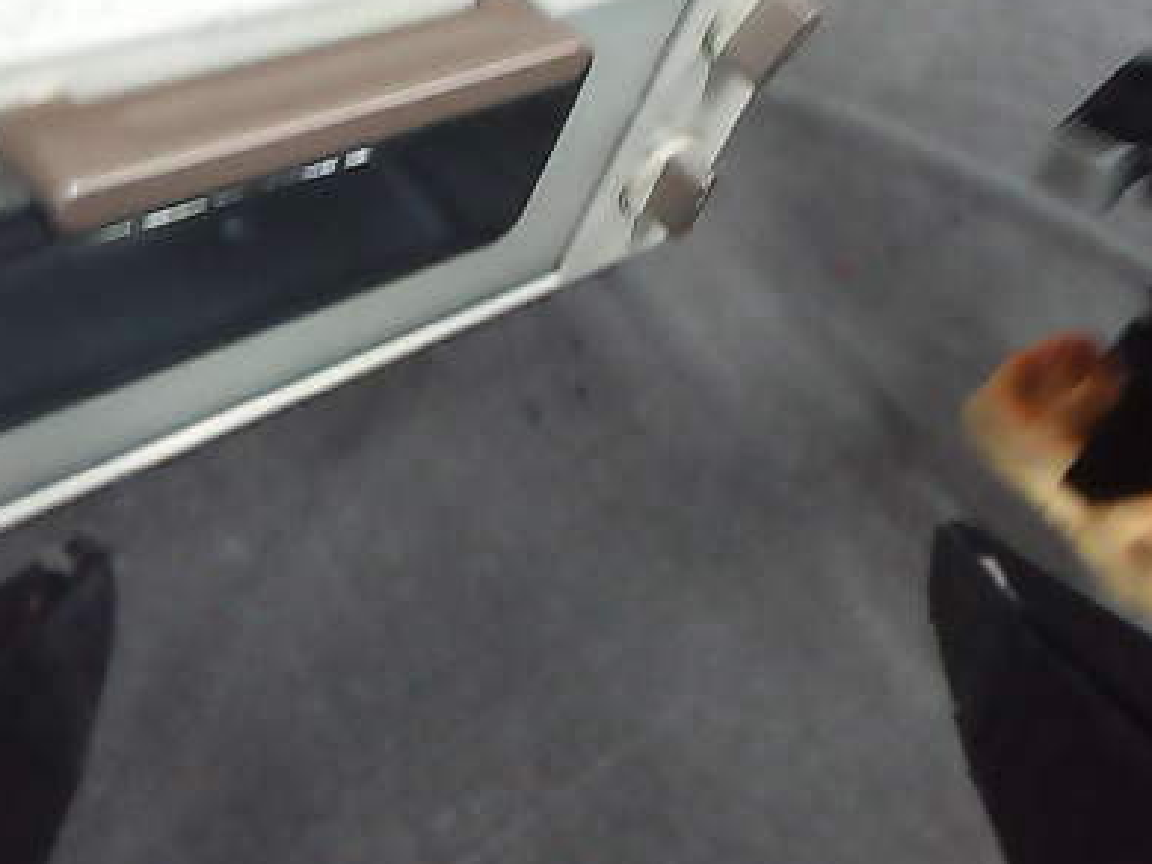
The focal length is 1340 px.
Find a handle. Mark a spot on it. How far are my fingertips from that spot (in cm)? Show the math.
Where the fingertips would meet: pixel (536, 570), depth ≈ 12.3 cm
Handle: pixel (300, 108), depth ≈ 27.5 cm
Ahead = object depth - fingertip depth = 27.5 - 12.3 = 15.2 cm
Right of the fingertips ≈ -4.7 cm
Down from the fingertips ≈ -5.8 cm
Distance = √(ahead² + right² + down²) = √(15.2² + (-4.7)² + (-5.8)²) = 16.9 cm
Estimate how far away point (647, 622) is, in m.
0.448
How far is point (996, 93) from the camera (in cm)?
74.8
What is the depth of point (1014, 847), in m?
0.104
